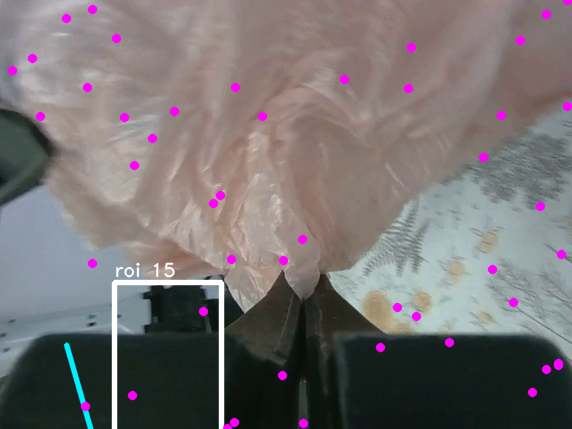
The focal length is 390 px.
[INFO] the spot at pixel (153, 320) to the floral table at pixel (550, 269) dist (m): 0.426
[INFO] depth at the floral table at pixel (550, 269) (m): 0.238
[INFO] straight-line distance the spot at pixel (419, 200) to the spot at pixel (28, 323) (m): 0.459
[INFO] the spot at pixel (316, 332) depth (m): 0.078
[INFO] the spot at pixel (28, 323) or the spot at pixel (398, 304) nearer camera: spot at pixel (398, 304)
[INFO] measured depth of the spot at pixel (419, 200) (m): 0.339
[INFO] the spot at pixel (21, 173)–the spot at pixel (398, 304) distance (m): 0.296
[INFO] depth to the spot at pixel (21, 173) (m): 0.148
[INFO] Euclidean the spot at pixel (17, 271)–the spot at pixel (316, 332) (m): 0.796
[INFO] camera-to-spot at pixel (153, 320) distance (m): 0.485
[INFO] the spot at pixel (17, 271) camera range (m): 0.706
